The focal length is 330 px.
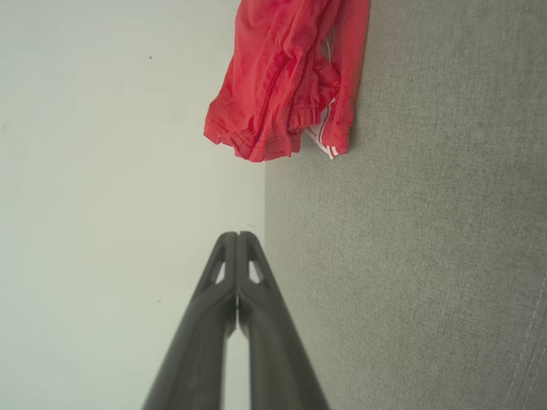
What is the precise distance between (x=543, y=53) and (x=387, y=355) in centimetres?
20.4

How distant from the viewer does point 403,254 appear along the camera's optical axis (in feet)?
0.692

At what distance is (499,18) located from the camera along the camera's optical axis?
0.469 ft

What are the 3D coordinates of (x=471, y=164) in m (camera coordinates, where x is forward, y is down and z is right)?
(0.167, -0.020, 0.098)

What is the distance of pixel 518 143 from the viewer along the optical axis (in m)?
0.150

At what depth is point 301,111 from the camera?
22.6 centimetres

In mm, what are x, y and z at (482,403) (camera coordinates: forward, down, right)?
(185, 111, 117)

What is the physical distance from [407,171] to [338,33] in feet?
0.327

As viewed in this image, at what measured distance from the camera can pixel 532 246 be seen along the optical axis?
6.14 inches

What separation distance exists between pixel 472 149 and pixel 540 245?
0.053m

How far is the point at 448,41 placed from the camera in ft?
0.530

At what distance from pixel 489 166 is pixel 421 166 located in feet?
0.109

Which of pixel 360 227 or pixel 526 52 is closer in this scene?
pixel 526 52

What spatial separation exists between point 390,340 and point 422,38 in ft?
0.633

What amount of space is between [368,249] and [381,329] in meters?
0.060

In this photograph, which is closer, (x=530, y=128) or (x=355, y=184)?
(x=530, y=128)

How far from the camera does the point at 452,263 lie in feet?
0.603

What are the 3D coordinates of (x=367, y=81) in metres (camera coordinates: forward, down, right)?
(0.214, -0.080, 0.060)

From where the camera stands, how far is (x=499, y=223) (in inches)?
6.45

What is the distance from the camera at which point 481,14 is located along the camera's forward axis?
0.484 feet

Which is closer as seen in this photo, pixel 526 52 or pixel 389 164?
pixel 526 52
